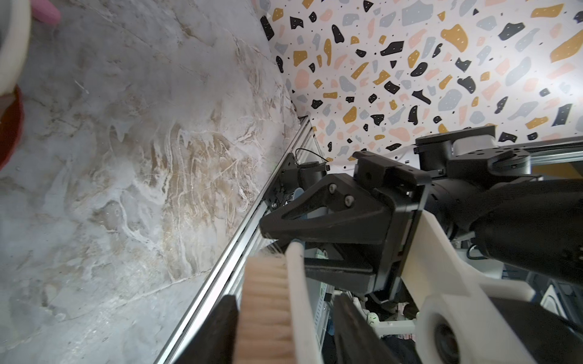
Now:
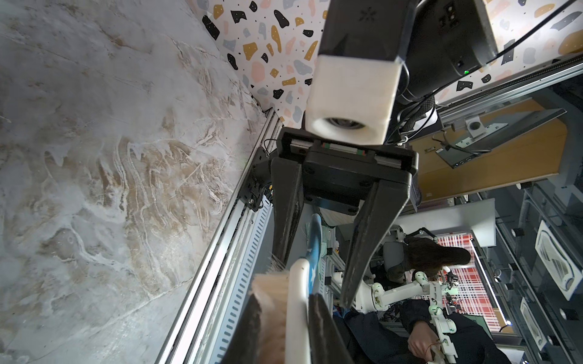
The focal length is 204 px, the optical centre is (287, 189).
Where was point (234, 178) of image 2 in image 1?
[262, 179]
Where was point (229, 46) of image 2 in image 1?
[280, 49]
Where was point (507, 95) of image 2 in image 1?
[551, 157]
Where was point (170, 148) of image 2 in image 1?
[213, 141]
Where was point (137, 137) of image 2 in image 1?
[187, 125]
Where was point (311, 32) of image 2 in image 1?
[363, 53]
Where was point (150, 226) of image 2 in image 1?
[183, 212]
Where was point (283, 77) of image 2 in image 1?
[325, 89]
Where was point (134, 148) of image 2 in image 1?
[184, 135]
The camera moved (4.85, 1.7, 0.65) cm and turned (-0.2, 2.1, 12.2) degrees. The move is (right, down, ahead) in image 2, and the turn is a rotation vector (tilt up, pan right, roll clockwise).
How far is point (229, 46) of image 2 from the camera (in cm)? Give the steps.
In image 1: (280, 49)
Lens distortion: small, but non-square pixels can throw off triangulation
Depth by eye ≈ 64.9 cm
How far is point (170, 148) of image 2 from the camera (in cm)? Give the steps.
In image 1: (213, 141)
Lens distortion: small
With the camera's turn undone = (213, 141) rotated by (0.2, -2.1, -12.2) degrees = (196, 157)
Shift in x = 196 - 170 = 26 px
Pixels from centre = 196 - 287 = -91 px
Depth = (focal length · move right - pixels from centre · move ahead) / shift = (204 · 4.85 - (-91) · 0.65) / 26 = (989.4 - (-59.15)) / 26 = 1048.55 / 26 = 40.3 cm
